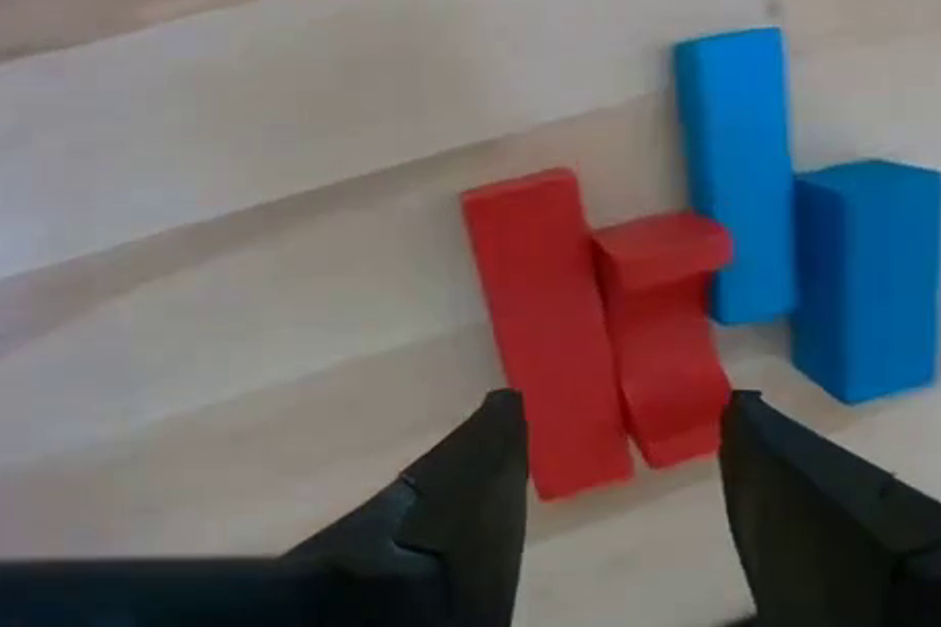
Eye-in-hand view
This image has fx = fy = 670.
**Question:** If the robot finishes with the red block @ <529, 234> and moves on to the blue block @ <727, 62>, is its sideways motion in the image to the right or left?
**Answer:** right

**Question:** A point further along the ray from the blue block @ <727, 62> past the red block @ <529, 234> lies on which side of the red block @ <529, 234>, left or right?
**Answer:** left

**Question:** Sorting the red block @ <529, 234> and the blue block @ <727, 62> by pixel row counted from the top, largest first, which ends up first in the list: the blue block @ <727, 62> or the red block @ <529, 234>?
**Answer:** the red block

